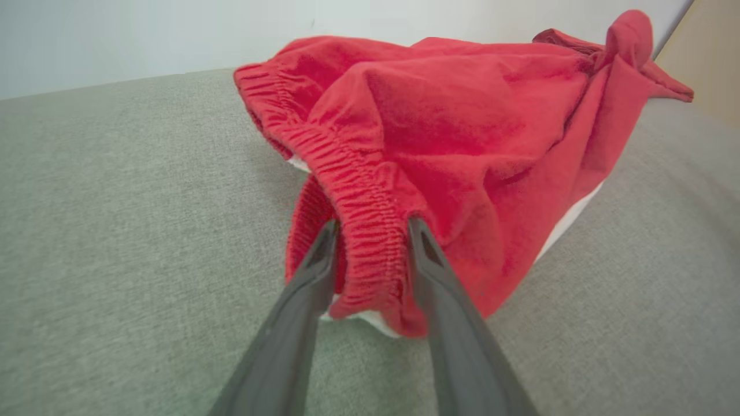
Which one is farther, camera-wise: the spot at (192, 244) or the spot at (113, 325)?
the spot at (192, 244)

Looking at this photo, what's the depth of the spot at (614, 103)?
17.5 centimetres

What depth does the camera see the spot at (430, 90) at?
13.2 centimetres

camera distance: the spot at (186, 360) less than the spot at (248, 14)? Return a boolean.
true

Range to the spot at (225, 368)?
10.2 centimetres

